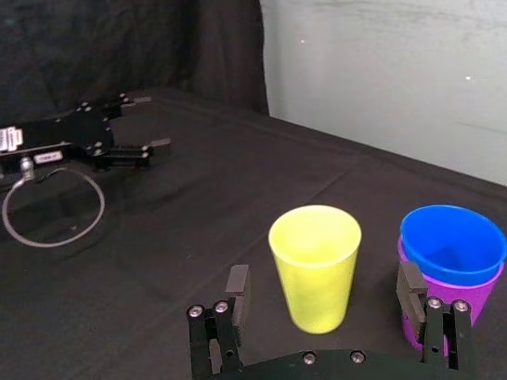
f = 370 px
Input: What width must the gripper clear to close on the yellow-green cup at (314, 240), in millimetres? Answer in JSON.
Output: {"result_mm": 55}
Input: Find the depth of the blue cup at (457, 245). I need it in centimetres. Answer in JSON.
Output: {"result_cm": 26.4}
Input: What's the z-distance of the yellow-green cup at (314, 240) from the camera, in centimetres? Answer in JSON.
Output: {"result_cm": 29.1}
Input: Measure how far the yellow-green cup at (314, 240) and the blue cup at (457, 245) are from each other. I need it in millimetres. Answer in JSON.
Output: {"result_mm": 106}
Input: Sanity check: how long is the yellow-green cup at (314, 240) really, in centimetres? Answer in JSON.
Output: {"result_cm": 9.3}
